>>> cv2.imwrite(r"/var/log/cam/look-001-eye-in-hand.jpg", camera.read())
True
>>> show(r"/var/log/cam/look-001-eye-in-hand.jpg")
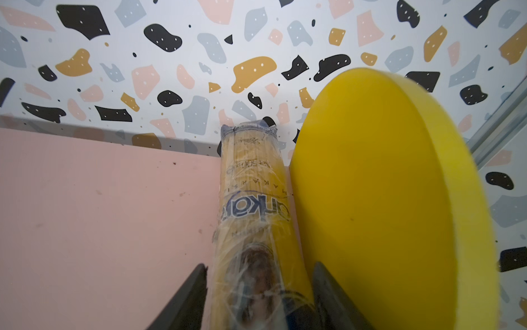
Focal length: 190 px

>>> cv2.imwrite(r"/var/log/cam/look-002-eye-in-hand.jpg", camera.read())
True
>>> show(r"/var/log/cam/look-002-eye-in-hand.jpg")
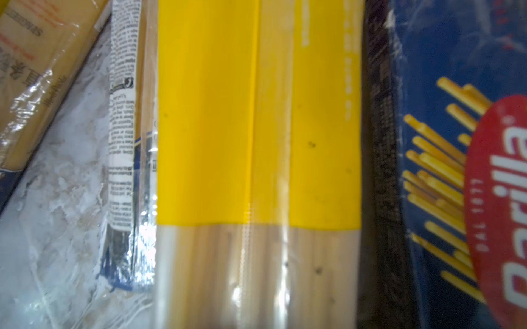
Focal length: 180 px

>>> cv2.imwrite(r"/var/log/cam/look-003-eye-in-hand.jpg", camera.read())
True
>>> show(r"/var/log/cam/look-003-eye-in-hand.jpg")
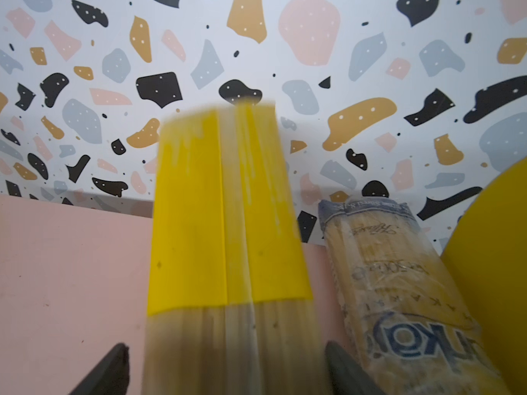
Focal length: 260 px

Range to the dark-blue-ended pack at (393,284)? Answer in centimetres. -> 16.1
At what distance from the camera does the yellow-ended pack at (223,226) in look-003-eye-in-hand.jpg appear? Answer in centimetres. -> 11.8
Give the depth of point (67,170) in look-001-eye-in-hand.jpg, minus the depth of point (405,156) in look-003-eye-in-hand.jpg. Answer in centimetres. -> -13.1
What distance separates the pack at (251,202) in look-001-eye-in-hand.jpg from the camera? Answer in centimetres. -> 14.5
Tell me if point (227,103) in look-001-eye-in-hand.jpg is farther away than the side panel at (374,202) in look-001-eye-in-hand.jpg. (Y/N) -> Y
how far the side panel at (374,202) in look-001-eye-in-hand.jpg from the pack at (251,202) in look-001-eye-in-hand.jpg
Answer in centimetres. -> 8.6
